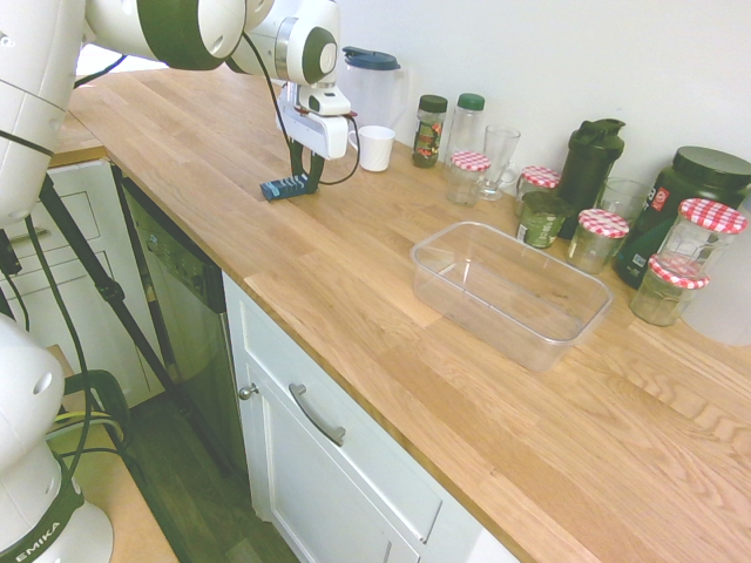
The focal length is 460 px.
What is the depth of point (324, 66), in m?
0.736
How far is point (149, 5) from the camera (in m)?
0.327
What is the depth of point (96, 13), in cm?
34.2
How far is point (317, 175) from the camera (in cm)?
91.1
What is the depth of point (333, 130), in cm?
81.6
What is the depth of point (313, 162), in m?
0.889
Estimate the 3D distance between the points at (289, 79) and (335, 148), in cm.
14.3
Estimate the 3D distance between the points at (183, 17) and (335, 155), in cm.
51.4
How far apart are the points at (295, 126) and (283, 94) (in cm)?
6.8
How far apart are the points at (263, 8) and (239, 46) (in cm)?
21.5
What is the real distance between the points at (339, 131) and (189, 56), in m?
0.481
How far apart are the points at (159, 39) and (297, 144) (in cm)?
59.3
